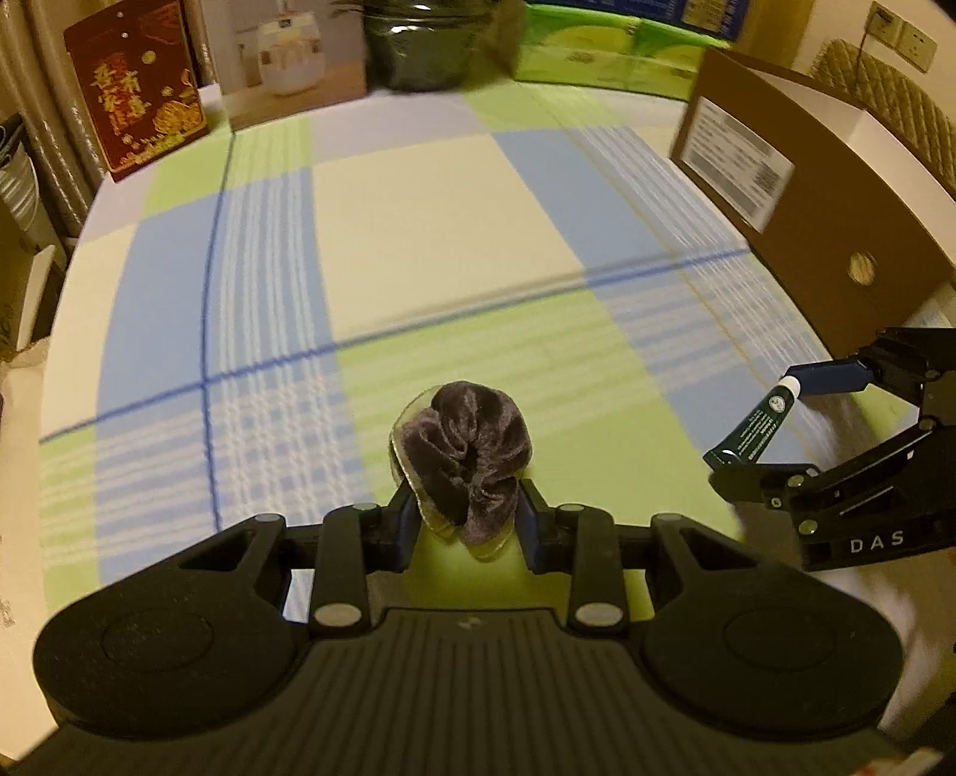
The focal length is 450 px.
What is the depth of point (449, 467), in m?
0.139
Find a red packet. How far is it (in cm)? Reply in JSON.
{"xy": [154, 101], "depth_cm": 25.2}
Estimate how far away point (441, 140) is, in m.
0.317
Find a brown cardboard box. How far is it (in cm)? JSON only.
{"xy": [828, 195], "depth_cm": 19.7}
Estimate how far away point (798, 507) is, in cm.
13.2
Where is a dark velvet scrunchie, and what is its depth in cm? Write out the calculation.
Pixel: (463, 448)
Edge pixels: (436, 531), (479, 385)
Size in pixels = sqrt((479 - 436)^2 + (531 - 385)^2) = 152 px
True size: about 5.1 cm
Distance from the camera = focal length * true size / size in pixels = 450 * 5.1 / 152 = 15.1 cm
